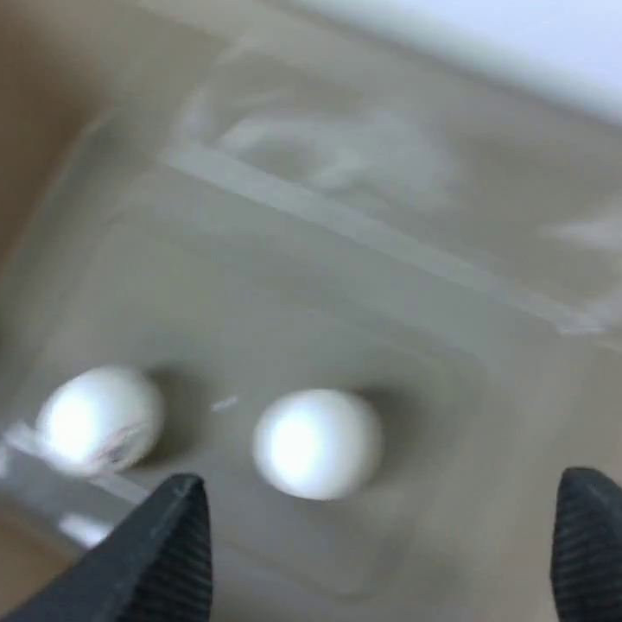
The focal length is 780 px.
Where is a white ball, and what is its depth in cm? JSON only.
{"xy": [318, 433], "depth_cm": 26.6}
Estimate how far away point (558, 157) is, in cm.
26.8
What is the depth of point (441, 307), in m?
0.296
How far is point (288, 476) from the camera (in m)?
0.266
